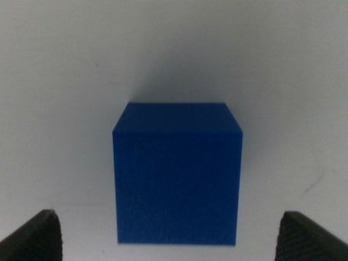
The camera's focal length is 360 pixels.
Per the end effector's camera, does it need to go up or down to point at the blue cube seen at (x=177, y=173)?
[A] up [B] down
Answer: A
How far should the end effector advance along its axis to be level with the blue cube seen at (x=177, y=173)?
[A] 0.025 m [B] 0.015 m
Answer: A
